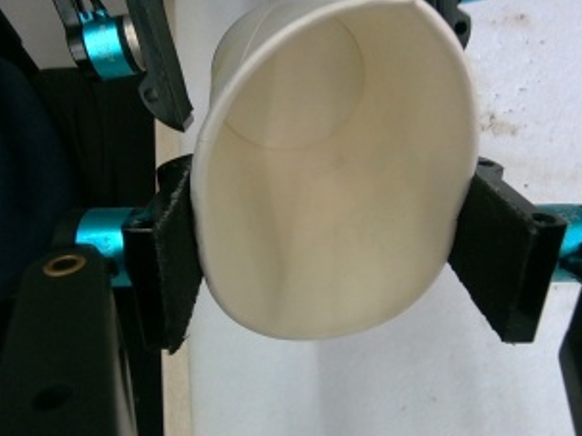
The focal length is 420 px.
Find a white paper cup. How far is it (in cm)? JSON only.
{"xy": [335, 160], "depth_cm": 13.8}
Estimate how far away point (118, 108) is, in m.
0.36
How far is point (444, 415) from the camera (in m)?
0.19
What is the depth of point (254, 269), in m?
0.10
